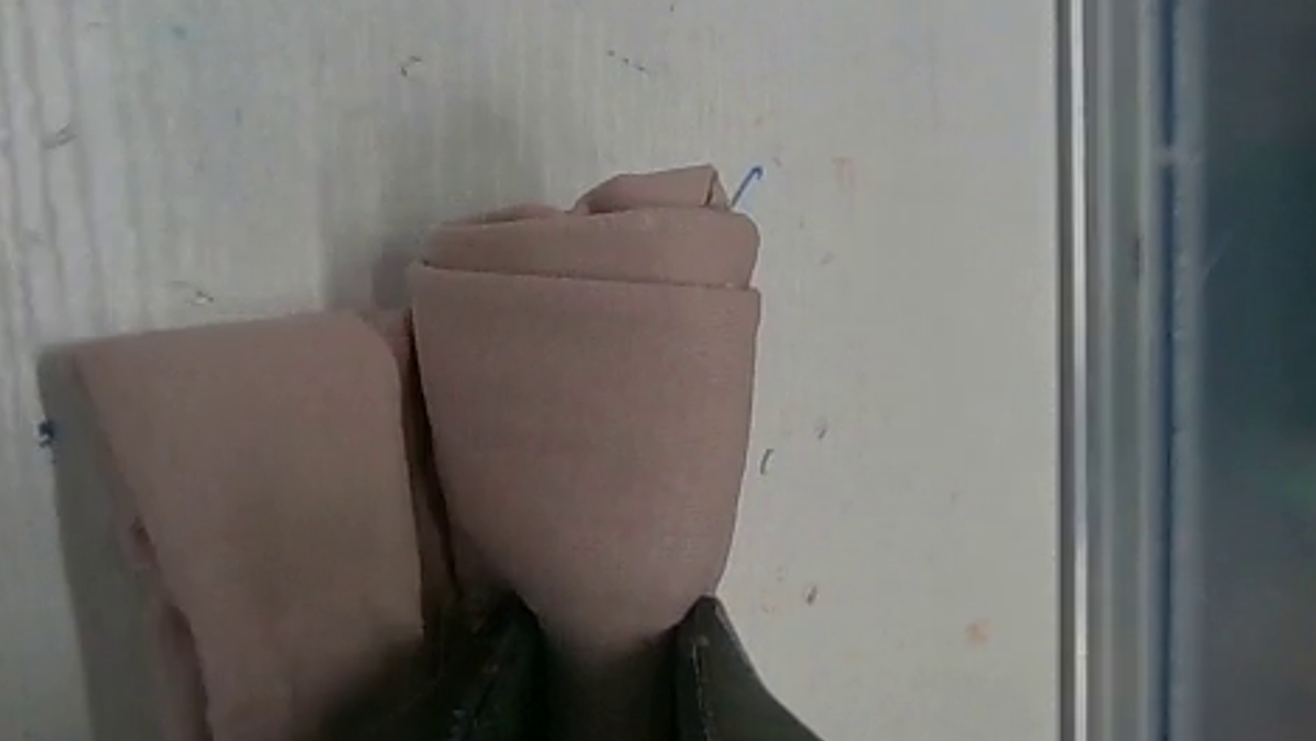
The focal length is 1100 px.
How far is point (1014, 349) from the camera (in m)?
0.273
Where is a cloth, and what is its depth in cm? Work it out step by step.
Location: (534, 433)
Opposite edges: (150, 623), (730, 538)
Apparent size = √((730 - 150)² + (623 - 538)²) = 586 px
Physical size ≈ 6.9 cm
Distance = focal length · physical size / apparent size = 1100 · 6.9 / 586 = 13.0 cm
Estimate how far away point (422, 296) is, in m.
0.133
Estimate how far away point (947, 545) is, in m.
0.251
